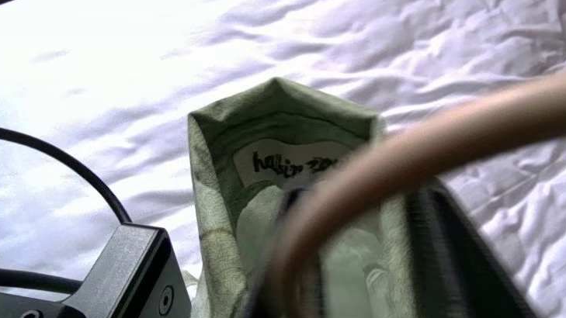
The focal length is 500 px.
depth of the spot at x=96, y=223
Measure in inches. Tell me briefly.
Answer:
The spot at x=96, y=223 is at a depth of 21.9 inches.
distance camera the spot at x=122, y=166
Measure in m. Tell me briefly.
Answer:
In this image, the depth of the spot at x=122, y=166 is roughly 0.591 metres.
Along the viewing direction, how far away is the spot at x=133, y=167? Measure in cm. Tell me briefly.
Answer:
The spot at x=133, y=167 appears at a camera distance of 58.9 centimetres.
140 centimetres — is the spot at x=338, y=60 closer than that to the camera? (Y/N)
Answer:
Y.
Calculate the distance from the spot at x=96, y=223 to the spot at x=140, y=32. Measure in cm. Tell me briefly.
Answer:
Going straight from the spot at x=96, y=223 to the spot at x=140, y=32 covers 26.8 centimetres.
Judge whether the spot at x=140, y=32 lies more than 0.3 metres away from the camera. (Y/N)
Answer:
Y.
